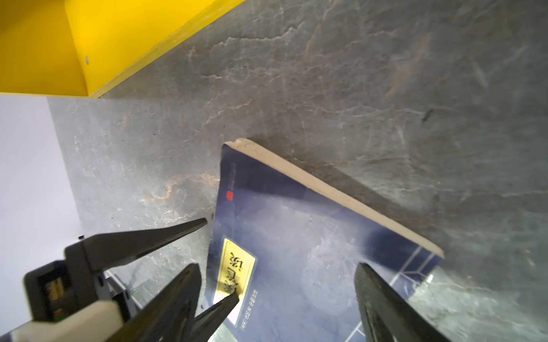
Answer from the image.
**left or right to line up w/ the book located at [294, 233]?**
Going by the photo, right.

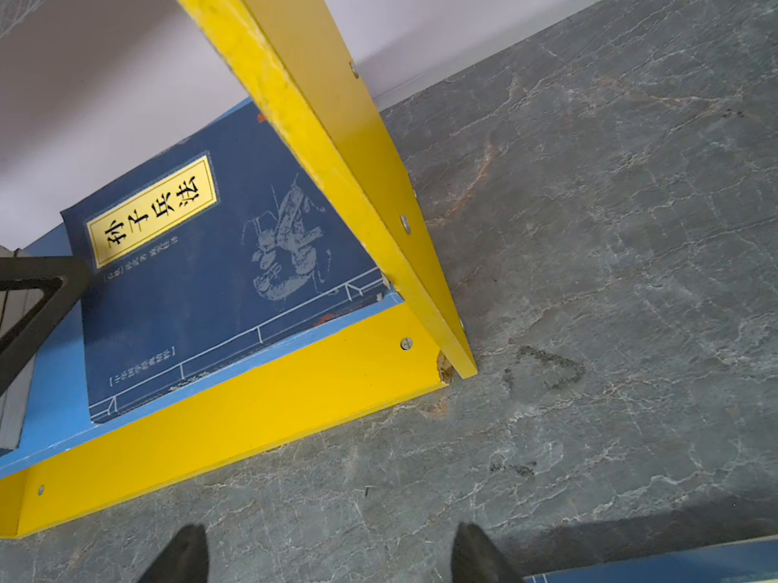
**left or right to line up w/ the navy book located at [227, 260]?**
Going by the photo, left.

